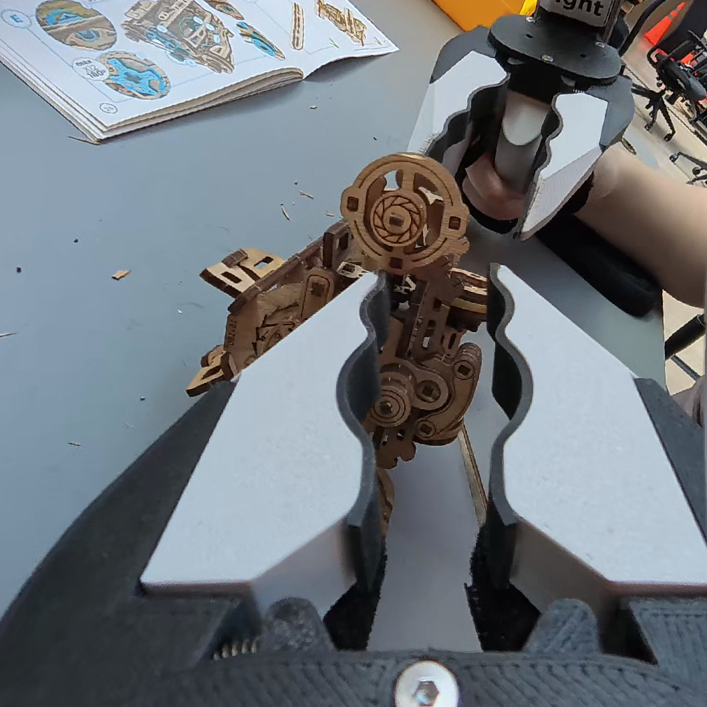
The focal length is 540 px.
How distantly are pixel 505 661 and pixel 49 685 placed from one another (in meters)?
0.046

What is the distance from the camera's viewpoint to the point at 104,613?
2.69 inches

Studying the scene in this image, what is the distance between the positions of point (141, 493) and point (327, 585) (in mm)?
29

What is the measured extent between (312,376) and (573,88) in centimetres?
23.2

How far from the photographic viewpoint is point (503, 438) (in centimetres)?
8.1

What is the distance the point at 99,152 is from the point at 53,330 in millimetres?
87

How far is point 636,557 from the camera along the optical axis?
62 mm

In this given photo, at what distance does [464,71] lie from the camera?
0.246 meters

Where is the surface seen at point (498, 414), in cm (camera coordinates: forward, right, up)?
(26.5, 7.6, -3.0)

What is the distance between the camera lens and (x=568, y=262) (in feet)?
1.278

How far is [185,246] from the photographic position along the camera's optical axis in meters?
0.228

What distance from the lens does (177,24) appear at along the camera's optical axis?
0.283 meters

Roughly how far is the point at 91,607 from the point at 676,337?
1.023 metres

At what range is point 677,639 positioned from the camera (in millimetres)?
55

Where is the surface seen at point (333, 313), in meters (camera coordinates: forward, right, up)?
(0.115, -0.002, 0.009)

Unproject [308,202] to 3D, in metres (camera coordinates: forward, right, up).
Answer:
(0.281, -0.019, 0.079)

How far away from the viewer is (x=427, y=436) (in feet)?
0.502
